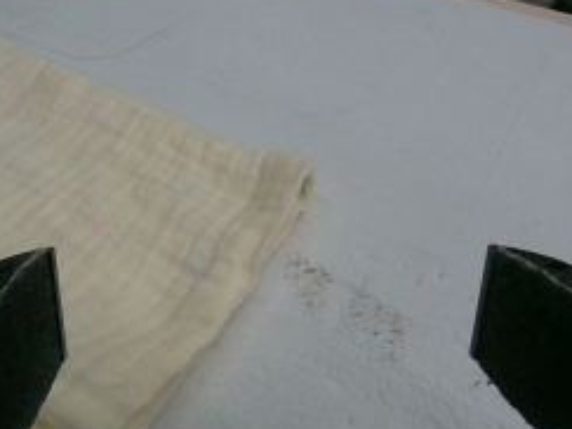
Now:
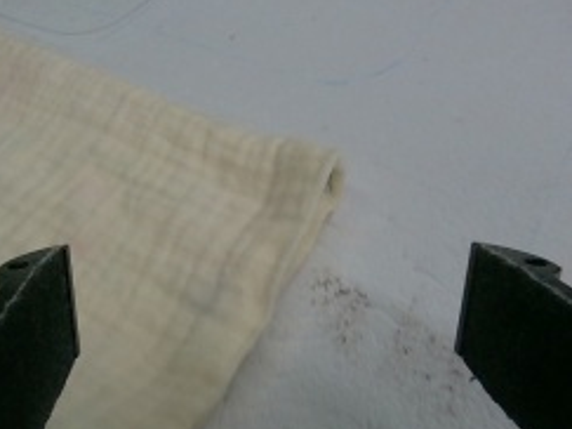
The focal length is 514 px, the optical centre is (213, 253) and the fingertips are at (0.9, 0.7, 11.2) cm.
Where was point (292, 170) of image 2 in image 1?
[275, 174]
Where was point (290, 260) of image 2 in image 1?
[272, 240]
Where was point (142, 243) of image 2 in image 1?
[150, 224]
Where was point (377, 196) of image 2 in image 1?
[338, 203]
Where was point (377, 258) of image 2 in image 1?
[338, 247]
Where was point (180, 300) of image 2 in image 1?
[181, 267]
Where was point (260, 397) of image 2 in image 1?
[243, 343]
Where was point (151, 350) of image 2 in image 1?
[156, 304]
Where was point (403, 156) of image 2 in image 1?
[360, 173]
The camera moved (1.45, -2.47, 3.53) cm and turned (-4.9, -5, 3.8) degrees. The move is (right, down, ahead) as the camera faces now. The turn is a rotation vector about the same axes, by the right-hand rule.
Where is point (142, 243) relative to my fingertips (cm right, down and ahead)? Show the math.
Same point in image 1: (150, 224)
Lens distortion: small
With the camera's turn undone = (150, 224) rotated by (4.9, 5, -3.8) degrees = (192, 183)
Disparity in y = 183 − 243 = -60 px
Pixels from centre = 183 − 253 = -70 px
Depth = (focal length × move down − pixels from centre × move ahead) ÷ disparity = (514 × (-2.47) − (-70) × 3.53) ÷ (-60) = (-1269.58 − (-247.1)) ÷ (-60) = -1022.48 ÷ (-60) = 17.0 cm
Right of the camera = (x − centre x) × depth ÷ focal length = (142 − 213) × 17.0 ÷ 514 = -2.3 cm
Down from the camera = (y − centre y) × depth ÷ focal length = (243 − 253) × 17.0 ÷ 514 = -0.3 cm
Offset = (right, down, depth) − fingertips = (-2.3, -0.3, 17.0) − (0.9, 0.7, 11.2) = (-3.2, -1.0, 5.8) cm
Is that point where the fingertips would close? no
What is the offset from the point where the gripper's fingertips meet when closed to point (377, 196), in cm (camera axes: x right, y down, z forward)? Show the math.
Same point in image 1: (338, 203)
Lens distortion: small
With the camera's turn undone = (338, 203) rotated by (4.9, 5, -3.8) degrees = (383, 146)
Disparity in y = 146 − 196 = -50 px
Pixels from centre = 146 − 253 = -107 px
Depth = (focal length × move down − pixels from centre × move ahead) ÷ disparity = (514 × (-2.47) − (-107) × 3.53) ÷ (-50) = (-1269.58 − (-377.71)) ÷ (-50) = -891.87 ÷ (-50) = 17.8 cm
Right of the camera = (x − centre x) × depth ÷ focal length = (377 − 213) × 17.8 ÷ 514 = 5.7 cm
Down from the camera = (y − centre y) × depth ÷ focal length = (196 − 253) × 17.8 ÷ 514 = -2.0 cm
Offset = (right, down, depth) − fingertips = (5.7, -2.0, 17.8) − (0.9, 0.7, 11.2) = (4.8, -2.7, 6.6) cm
Is that point where the fingertips would close? no
